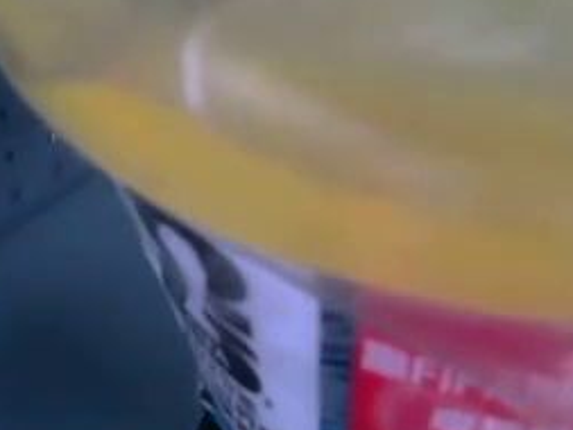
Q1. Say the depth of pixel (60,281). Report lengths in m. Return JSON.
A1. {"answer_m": 0.352}

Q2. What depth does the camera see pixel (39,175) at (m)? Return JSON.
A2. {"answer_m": 0.366}

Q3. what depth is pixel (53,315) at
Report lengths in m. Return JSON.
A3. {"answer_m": 0.339}

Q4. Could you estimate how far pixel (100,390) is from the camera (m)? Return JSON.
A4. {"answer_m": 0.317}

